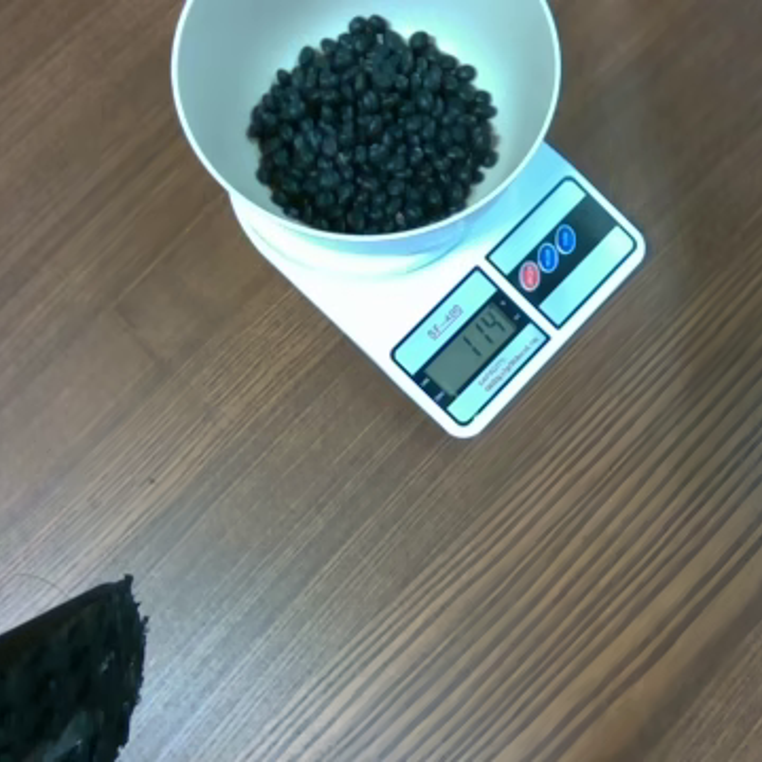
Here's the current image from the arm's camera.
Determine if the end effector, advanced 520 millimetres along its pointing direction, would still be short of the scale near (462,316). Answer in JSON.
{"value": false}

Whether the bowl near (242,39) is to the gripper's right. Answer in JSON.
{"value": false}

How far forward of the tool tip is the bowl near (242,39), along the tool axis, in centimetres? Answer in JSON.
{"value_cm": 29.3}

